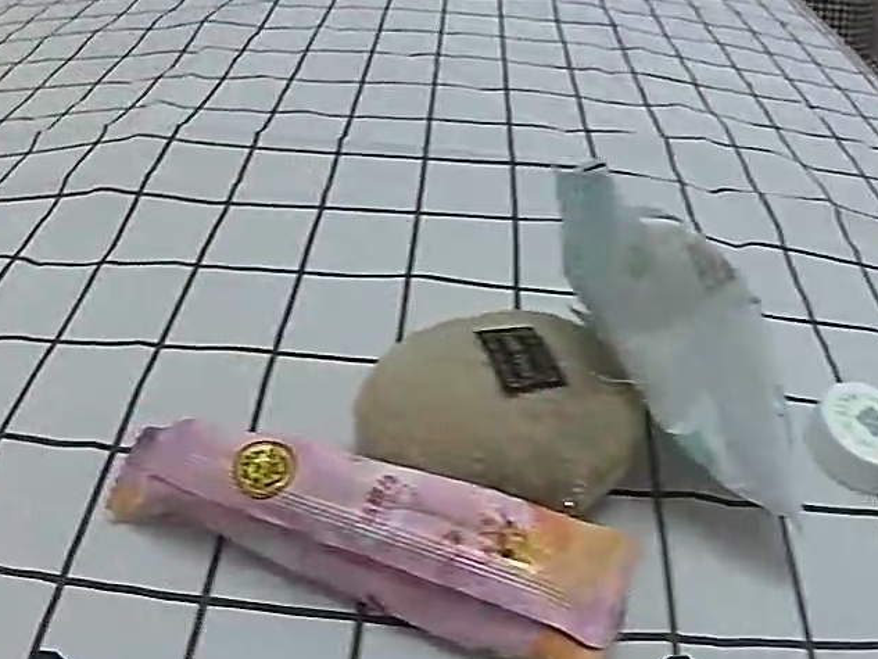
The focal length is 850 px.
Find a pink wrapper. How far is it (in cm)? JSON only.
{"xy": [512, 579], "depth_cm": 18.2}
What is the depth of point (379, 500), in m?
0.191
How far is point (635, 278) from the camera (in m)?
0.185
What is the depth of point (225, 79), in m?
0.438
